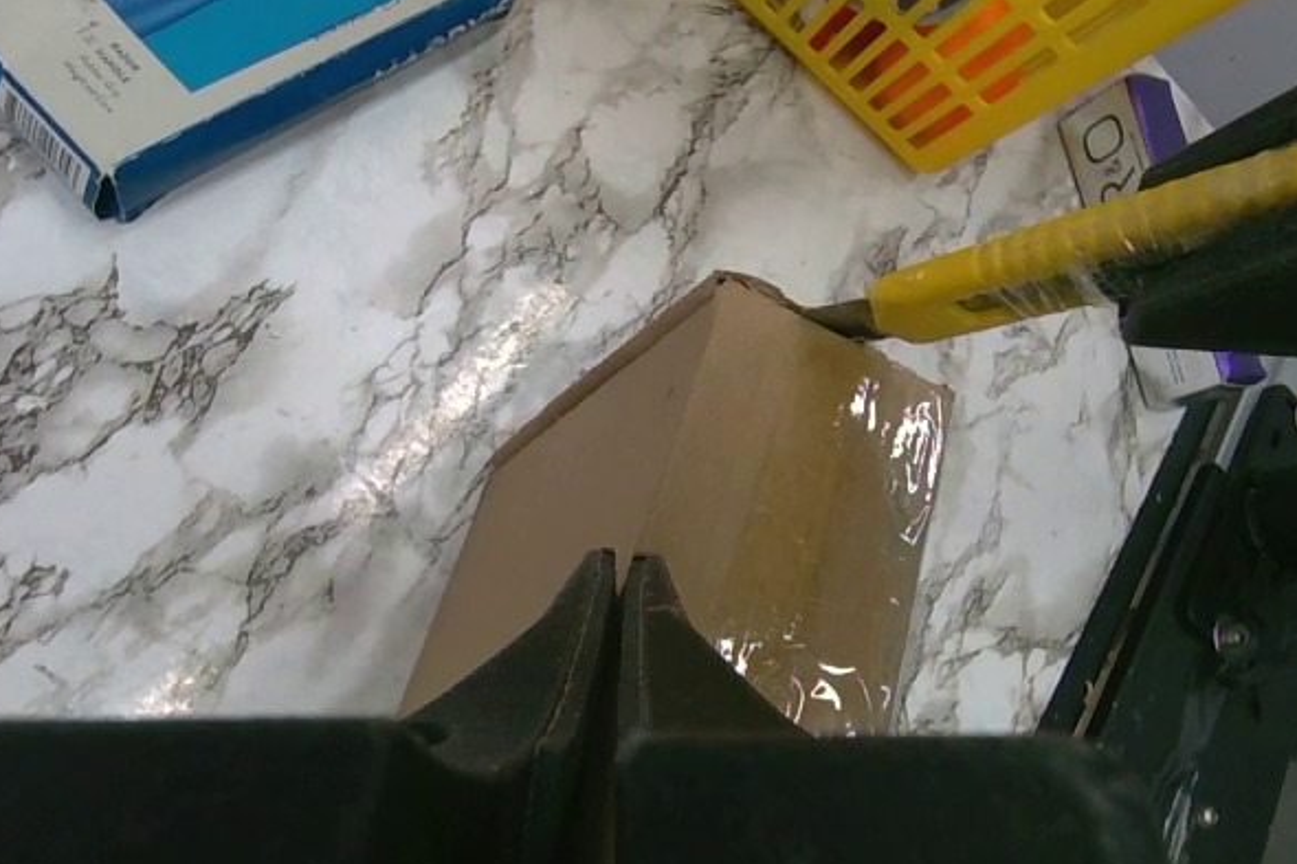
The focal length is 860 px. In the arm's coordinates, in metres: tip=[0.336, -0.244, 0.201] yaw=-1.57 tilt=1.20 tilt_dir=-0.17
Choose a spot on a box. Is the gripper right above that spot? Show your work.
Box: at (141, 53)
Going straight down, the gripper lands at: (445, 651)
Error right in the image ~ -0.122 m
Error up in the image ~ 0.193 m
Image right, in the arm's axes = (cos(yaw), sin(yaw)) = (cos(-1.57), sin(-1.57)) = (0.001, -1.000)
Image up, in the arm's axes = (-sin(yaw), cos(yaw)) = (1.000, 0.001)
Move = error right * image right + error up * image up = -0.122 * (0.001, -1.000) + 0.193 * (1.000, 0.001) = (0.193, 0.122) m
New position = tip + move = (0.336, -0.244) + (0.193, 0.122) = (0.529, -0.122) m
Distance to move = sqrt(0.193**2 + 0.122**2) = 0.228 m
Lined up (within 0.02 m)? 0.228 >= 0.02, so no
